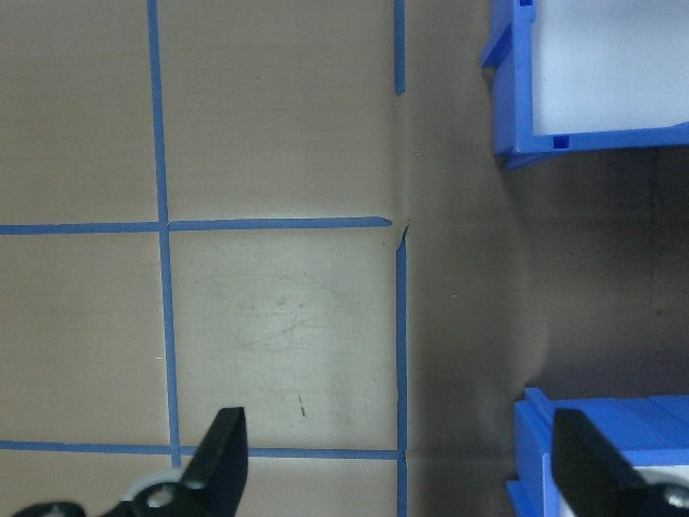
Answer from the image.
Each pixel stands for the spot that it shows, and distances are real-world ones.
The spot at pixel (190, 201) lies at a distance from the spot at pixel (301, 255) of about 0.12 m.
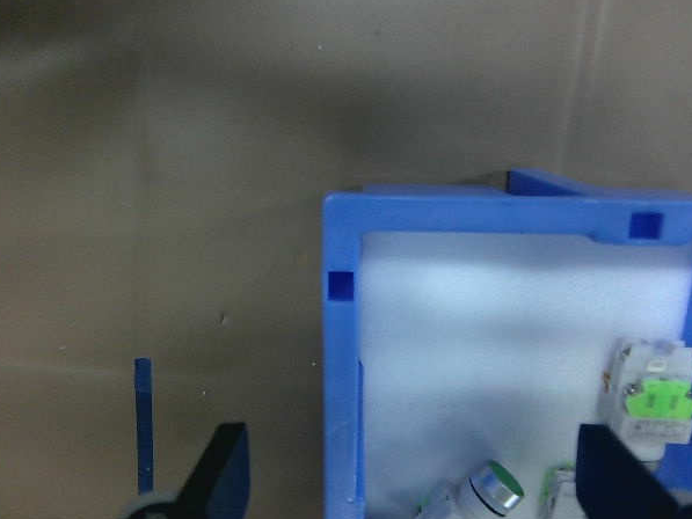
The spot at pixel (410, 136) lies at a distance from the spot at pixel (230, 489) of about 0.21 m.
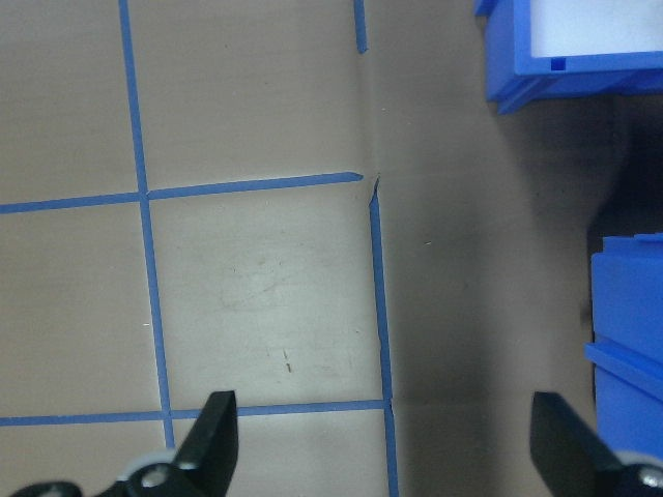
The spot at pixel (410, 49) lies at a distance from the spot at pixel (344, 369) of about 0.33 m.
